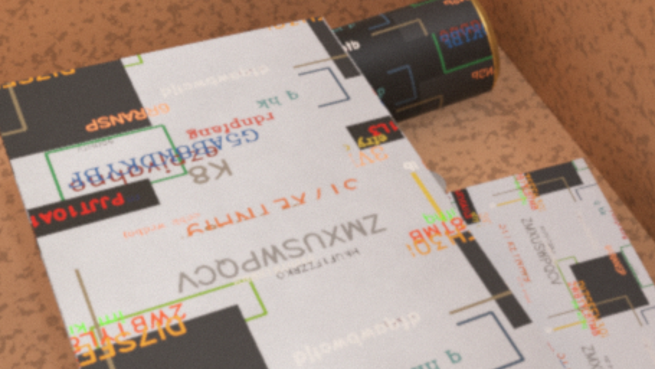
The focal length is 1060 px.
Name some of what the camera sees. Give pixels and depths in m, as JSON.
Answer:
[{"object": "book", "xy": [259, 277], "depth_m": 0.391}]

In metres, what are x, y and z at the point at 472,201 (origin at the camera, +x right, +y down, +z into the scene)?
(0.062, 0.007, 0.444)

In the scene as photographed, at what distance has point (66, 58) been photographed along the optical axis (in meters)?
0.545

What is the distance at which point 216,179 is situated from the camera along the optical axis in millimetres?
426

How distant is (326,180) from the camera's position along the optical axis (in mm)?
427

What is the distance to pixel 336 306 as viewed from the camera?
38.3 cm

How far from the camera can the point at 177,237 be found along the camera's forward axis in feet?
1.325

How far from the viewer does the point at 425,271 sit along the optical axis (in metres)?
0.396

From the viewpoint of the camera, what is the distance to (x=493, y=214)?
437 mm

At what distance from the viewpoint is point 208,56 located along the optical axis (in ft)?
1.572
